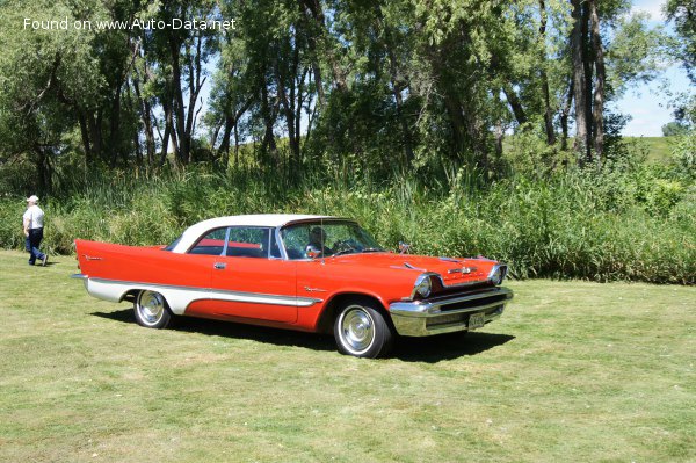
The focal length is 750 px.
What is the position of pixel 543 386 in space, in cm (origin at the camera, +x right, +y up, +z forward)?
(168, -133, 642)

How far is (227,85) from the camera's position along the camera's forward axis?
40906 millimetres

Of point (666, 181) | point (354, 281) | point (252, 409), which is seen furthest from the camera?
point (666, 181)

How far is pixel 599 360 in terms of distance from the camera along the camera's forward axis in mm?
7379

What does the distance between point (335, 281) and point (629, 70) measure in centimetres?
3412

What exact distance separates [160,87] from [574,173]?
29839 millimetres

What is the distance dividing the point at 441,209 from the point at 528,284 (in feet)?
8.22

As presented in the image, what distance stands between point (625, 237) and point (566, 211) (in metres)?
1.28

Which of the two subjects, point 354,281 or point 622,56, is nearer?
point 354,281

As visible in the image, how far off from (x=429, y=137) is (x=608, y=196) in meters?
7.50

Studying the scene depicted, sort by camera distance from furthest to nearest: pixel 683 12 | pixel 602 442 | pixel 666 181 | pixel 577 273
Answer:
pixel 683 12
pixel 666 181
pixel 577 273
pixel 602 442

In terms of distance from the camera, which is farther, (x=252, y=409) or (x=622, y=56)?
(x=622, y=56)

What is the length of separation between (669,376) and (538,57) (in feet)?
65.7

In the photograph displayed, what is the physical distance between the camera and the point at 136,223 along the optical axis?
1859 centimetres

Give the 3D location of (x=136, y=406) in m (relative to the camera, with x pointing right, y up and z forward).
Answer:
(-1.68, -1.39, 5.93)

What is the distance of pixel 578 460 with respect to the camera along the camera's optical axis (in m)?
4.62

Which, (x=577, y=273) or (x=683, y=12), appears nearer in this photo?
(x=577, y=273)

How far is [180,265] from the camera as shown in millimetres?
8930

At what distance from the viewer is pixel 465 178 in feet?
49.2

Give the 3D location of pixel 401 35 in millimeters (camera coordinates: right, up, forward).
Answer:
(1582, 5750, 21938)

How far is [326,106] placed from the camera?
23.8 meters

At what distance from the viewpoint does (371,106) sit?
22.5m

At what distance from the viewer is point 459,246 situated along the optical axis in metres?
13.7
